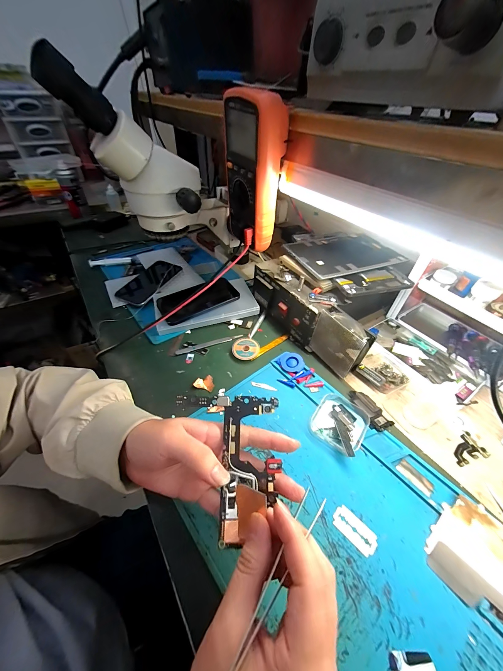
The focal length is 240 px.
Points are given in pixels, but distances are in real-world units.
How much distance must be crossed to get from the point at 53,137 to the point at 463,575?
1.404 meters

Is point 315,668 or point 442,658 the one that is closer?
point 315,668

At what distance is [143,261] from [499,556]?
71.8 centimetres

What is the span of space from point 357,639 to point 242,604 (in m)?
0.129

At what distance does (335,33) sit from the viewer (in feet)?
0.728

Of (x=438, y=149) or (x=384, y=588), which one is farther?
(x=384, y=588)

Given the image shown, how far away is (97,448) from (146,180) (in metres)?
0.358

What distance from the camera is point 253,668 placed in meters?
0.128

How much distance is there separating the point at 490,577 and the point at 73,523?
0.505 m

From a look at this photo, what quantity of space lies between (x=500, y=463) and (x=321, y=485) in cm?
23.2

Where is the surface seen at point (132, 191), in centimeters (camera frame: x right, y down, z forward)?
(-18.5, -22.5, 37.5)

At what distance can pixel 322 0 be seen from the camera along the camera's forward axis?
223 millimetres

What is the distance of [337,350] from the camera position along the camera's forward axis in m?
0.365

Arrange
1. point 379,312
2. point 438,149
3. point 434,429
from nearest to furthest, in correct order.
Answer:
point 438,149 < point 434,429 < point 379,312

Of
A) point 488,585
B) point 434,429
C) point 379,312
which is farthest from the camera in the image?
point 379,312

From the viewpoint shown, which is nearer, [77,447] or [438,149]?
[438,149]

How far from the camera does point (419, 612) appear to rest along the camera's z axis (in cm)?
20.5

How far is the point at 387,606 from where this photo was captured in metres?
0.207

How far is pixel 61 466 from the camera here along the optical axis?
9.90 inches

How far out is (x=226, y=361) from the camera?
1.295ft

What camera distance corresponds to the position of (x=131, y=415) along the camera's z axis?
252 mm

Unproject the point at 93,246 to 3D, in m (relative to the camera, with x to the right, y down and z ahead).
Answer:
(-0.413, -0.232, 0.629)

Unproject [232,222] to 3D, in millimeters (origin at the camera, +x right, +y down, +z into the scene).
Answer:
(-31, -189, 402)
